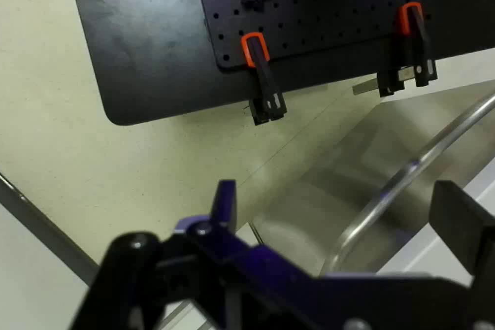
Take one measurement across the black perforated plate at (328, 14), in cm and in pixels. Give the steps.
True size ≈ 23.3 cm
Opposite edges: (207, 21), (394, 21)
Size in the image = 394 − 207 = 187 px
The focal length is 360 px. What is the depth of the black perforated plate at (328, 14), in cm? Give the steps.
Depth = focal length × true size / size in the image = 360 × 23.3 / 187 = 44.9 cm
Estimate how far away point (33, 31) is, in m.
1.185
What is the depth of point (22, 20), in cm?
117.5
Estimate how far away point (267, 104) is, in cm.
41.5
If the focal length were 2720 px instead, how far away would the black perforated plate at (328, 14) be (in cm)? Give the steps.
Depth = focal length × true size / size in the image = 2720 × 23.3 / 187 = 338.9 cm
